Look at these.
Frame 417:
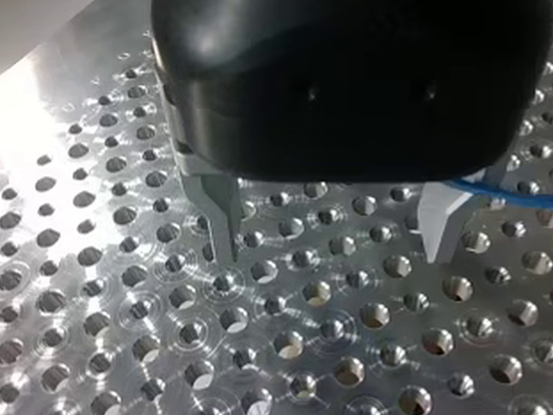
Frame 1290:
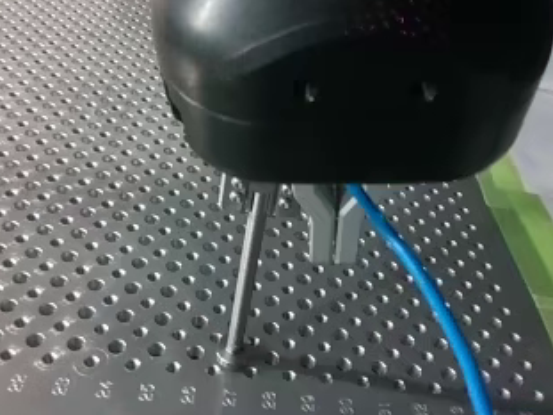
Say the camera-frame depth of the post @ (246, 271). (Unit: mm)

241

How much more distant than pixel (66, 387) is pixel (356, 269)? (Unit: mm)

91

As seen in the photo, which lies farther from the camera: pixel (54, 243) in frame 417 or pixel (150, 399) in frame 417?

pixel (54, 243) in frame 417

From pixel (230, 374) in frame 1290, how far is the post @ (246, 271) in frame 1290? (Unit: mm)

69

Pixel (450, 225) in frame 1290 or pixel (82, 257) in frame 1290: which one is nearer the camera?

pixel (82, 257) in frame 1290

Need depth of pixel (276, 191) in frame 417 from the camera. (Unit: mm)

205

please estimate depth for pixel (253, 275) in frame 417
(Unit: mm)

186

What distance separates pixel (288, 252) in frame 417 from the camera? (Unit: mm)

188

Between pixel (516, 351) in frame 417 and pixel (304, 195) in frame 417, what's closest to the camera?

pixel (516, 351) in frame 417

